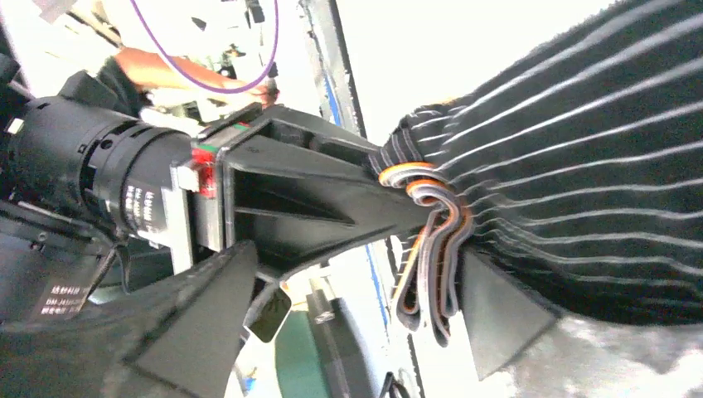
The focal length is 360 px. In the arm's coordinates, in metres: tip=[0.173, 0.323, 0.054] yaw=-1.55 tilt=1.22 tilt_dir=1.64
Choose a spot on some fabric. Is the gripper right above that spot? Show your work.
Fabric: at (587, 194)
Spot straight below the gripper: (352, 247)
Error right in the image ≈ 0.043 m
Error up in the image ≈ 0.067 m
Image right, in the arm's axes = (cos(yaw), sin(yaw)) = (cos(-1.55), sin(-1.55)) = (0.021, -1.000)
Image up, in the arm's axes = (-sin(yaw), cos(yaw)) = (1.000, 0.021)
Move = error right × image right + error up × image up = 0.043 × (0.021, -1.000) + 0.067 × (1.000, 0.021) = (0.068, -0.042) m
Target = tip + move = (0.173, 0.323) + (0.068, -0.042) = (0.241, 0.281) m
Length of the move = √(0.068² + (-0.042)²) = 0.080 m
Lined up (within 0.02 m)? 0.080 ≥ 0.02, so no
